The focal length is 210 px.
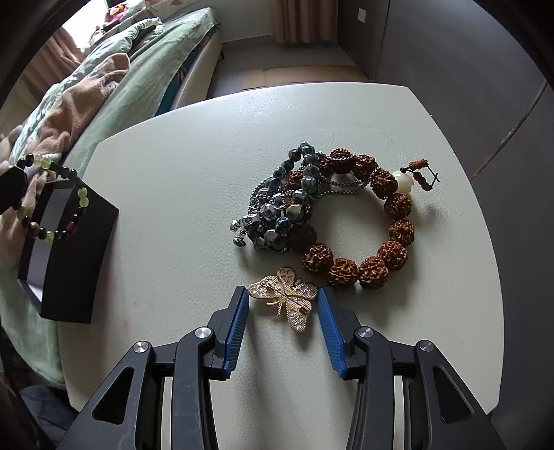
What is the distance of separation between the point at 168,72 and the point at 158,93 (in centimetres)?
12.0

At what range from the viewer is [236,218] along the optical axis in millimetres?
145

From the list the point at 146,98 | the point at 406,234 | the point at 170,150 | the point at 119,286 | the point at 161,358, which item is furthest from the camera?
the point at 146,98

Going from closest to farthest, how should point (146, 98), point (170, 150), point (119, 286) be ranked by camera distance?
point (119, 286) < point (170, 150) < point (146, 98)

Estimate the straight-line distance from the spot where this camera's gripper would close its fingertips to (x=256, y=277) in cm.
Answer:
2.0

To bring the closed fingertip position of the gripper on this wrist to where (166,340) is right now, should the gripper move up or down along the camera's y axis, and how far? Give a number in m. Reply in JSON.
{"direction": "down", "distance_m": 0.034}

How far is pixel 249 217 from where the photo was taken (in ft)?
0.419

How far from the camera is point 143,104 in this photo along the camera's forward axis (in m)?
0.322

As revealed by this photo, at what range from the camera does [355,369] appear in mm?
62

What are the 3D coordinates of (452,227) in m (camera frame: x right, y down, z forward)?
(0.132, -0.008, 0.124)

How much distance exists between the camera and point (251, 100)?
0.188 m

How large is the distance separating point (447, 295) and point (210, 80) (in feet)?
3.732

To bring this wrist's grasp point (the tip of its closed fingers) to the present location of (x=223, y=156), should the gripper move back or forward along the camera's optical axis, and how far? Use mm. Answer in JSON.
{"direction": "forward", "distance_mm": 36}

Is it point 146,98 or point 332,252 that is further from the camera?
point 146,98

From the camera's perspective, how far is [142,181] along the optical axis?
6.60 inches

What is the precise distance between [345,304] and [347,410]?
71 millimetres

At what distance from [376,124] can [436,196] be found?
8.5 centimetres

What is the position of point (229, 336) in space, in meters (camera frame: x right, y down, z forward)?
(-0.020, 0.039, 0.077)

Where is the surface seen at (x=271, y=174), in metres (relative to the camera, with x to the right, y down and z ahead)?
(-0.007, -0.048, 0.154)

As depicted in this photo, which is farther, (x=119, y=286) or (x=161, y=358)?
(x=119, y=286)

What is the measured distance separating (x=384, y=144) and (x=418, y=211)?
0.214 feet

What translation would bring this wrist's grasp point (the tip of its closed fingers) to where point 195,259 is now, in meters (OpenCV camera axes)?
(-0.059, -0.022, 0.009)

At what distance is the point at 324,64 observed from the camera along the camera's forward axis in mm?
922

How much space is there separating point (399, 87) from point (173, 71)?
0.620 meters

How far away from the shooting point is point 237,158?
0.534 feet

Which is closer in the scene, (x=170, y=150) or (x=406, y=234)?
(x=406, y=234)

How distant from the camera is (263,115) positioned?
178 mm
